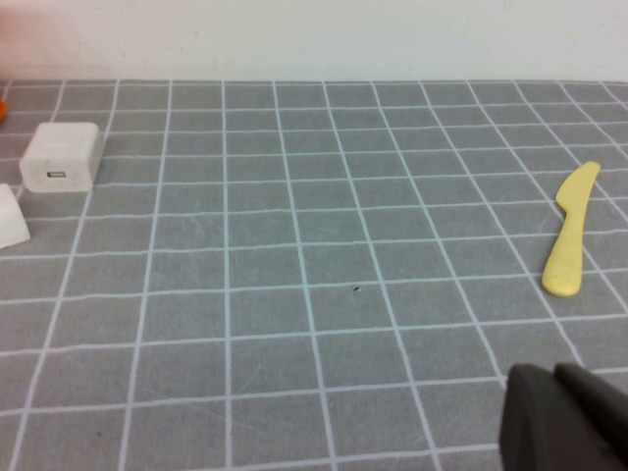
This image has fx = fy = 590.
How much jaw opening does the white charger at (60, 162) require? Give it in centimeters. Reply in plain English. Around 5.7 centimetres, I'd say.
